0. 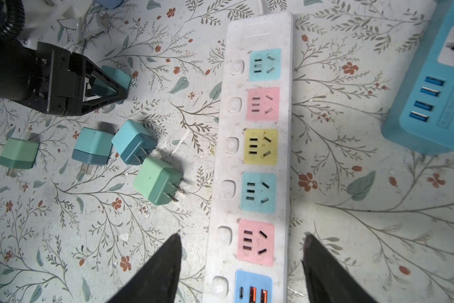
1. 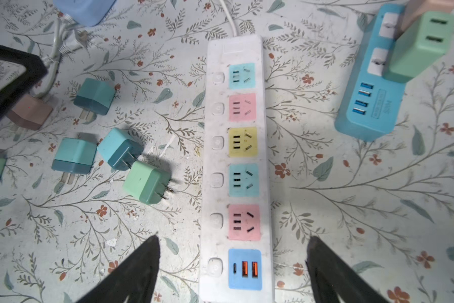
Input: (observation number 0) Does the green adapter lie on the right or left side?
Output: Left.
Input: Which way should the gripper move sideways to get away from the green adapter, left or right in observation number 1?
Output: Left.
